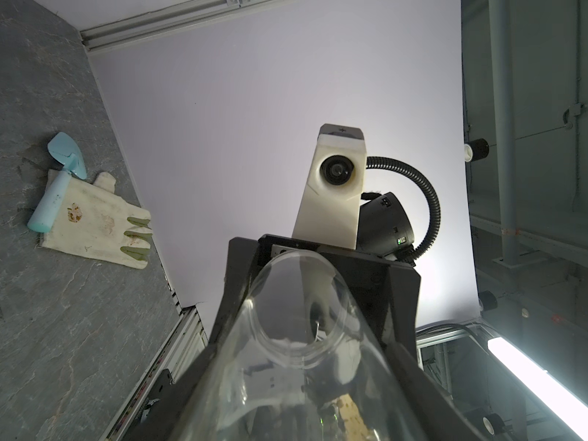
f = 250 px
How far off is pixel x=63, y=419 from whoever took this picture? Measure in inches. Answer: Depth: 14.0 inches.
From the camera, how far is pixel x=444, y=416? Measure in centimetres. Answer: That's 6.2 centimetres.
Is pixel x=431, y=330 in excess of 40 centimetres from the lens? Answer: yes
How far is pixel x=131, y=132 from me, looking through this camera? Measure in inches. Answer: It's roughly 25.9 inches from the lens.
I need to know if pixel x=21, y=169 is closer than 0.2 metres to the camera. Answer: no
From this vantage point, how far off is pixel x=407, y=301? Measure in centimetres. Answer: Approximately 13.6 centimetres.
